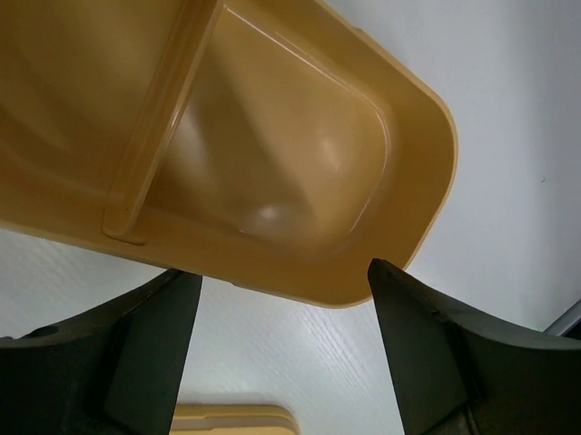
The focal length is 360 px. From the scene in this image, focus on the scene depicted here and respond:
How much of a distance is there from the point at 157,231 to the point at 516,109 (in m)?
0.23

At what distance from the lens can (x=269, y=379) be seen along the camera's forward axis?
0.22m

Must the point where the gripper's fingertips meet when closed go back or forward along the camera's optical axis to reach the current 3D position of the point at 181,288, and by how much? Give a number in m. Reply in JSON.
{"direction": "back", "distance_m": 0.030}

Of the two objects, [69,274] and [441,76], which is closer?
[69,274]

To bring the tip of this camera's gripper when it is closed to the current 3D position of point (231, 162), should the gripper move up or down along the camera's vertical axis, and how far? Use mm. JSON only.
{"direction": "up", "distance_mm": 45}

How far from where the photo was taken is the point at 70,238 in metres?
0.10

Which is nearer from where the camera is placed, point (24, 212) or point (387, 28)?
point (24, 212)

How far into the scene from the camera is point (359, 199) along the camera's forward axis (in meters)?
0.19

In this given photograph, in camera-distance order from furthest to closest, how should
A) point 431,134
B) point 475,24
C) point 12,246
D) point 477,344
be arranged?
point 475,24
point 431,134
point 12,246
point 477,344

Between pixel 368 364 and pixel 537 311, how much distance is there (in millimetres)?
202

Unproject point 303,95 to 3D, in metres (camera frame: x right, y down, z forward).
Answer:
(0.005, -0.055, 0.154)

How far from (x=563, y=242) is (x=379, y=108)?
0.25 metres

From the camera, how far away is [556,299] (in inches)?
13.63

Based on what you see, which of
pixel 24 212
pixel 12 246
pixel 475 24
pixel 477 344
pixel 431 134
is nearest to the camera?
pixel 477 344

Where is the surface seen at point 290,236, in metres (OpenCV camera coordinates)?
(0.000, 0.008, 0.177)

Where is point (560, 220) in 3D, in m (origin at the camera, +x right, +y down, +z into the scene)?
(0.226, 0.000, 0.295)

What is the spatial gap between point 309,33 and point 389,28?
53 mm

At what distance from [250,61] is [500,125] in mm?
170

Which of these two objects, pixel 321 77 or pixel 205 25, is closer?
pixel 205 25

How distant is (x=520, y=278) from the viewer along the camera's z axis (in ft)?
0.99

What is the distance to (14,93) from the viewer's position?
0.11 m

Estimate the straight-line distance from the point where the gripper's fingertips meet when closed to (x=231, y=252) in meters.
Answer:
0.02

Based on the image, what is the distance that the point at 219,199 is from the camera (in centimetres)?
15.8

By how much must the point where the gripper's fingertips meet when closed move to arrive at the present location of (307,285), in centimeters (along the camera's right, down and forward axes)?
(0.9, 1.0, 1.2)

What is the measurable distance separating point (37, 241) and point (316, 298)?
0.12m

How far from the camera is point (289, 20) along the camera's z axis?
0.13 meters

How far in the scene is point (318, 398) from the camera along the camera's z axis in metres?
0.25
